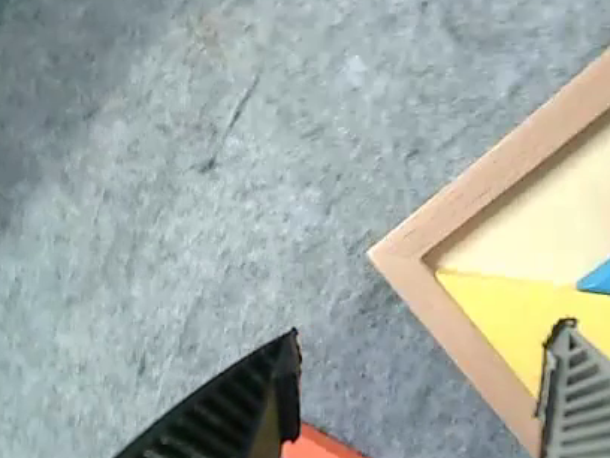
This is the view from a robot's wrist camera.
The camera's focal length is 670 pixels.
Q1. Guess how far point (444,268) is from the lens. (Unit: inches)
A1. About 6.7 inches

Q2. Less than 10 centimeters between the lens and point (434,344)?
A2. No

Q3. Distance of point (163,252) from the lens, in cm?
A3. About 19.8 centimeters

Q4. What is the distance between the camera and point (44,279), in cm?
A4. About 21.0 centimeters

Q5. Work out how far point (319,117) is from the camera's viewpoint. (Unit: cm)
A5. About 18.0 centimeters

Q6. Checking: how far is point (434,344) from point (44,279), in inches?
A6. About 4.7 inches

